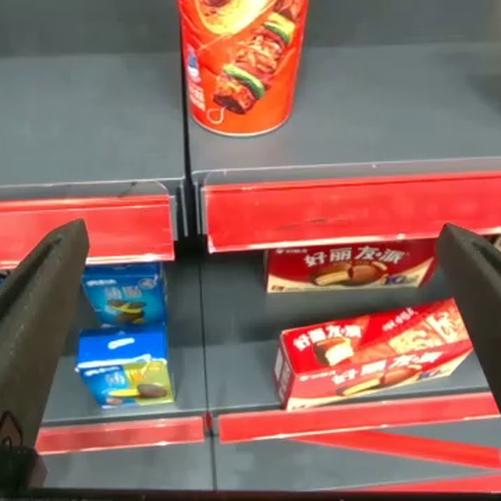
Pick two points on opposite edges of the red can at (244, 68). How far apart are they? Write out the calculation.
True size ≈ 6.9 cm
Edge pixels: (185, 68), (298, 68)
Size in the image = 298 - 185 = 113 px
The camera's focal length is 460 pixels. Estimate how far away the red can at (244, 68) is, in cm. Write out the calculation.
Distance from the camera = focal length * true size / size in the image = 460 * 6.9 / 113 = 28.1 cm
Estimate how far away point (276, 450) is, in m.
0.94
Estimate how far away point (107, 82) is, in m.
0.33
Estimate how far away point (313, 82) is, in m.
0.34
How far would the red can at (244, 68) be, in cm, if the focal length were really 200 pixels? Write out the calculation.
Distance from the camera = focal length * true size / size in the image = 200 * 6.9 / 113 = 12.2 cm
